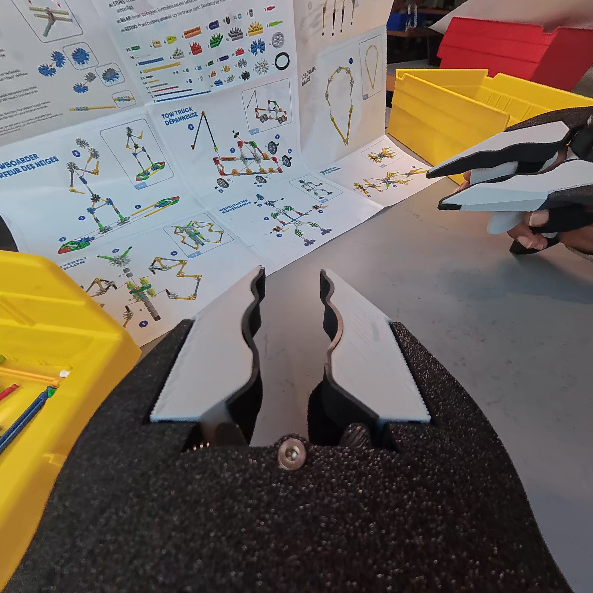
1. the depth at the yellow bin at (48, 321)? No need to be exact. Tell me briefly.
6 inches, roughly.
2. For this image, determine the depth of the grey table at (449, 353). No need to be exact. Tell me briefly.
8 inches, roughly.
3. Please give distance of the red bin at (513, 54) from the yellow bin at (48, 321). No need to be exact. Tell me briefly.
Straight line: 37 inches.
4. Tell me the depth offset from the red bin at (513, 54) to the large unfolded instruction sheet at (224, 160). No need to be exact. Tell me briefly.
Approximately -8 inches.
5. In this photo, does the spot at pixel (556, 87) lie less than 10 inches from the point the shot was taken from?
No.
